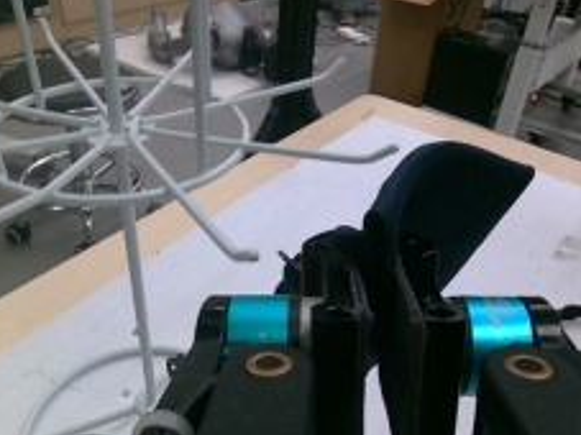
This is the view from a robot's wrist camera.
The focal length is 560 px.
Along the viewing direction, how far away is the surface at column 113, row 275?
0.5 meters
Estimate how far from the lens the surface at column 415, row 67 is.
2.3 meters
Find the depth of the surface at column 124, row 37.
2.9 meters
